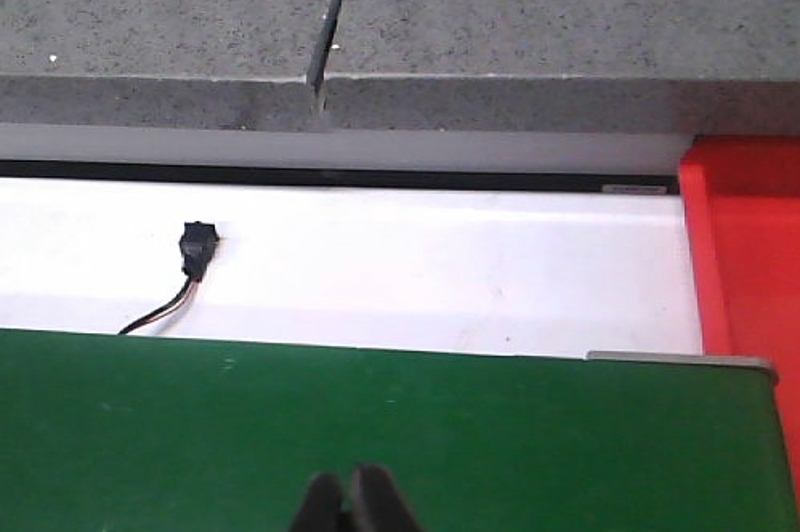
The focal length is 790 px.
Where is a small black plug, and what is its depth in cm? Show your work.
Pixel: (197, 244)
Edge pixels: (187, 275), (205, 223)
Size in pixels = sqrt((205 - 187)^2 + (275 - 223)^2) = 55 px
Actual size: about 3.7 cm
Distance from the camera = focal length * actual size / size in pixels = 790 * 3.7 / 55 = 53.1 cm
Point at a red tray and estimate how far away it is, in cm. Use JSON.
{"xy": [771, 204], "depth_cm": 48.5}
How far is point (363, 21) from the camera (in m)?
0.488
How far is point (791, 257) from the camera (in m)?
0.462
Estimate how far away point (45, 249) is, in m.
0.533
